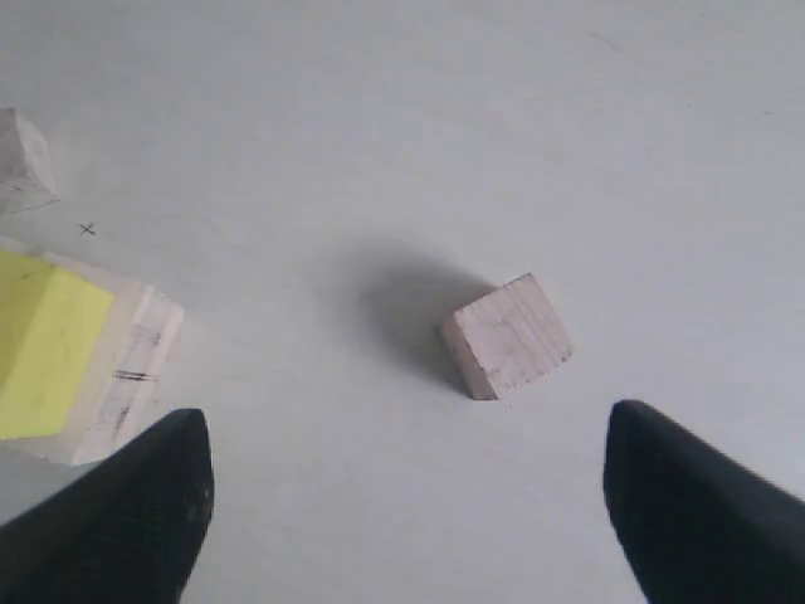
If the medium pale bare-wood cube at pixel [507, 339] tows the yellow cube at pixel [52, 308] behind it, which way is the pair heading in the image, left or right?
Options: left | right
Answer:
right
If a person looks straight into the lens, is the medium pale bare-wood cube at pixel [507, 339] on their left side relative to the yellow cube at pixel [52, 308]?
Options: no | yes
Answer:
yes
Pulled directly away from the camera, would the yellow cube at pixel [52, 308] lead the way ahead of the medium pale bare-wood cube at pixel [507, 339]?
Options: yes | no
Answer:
no
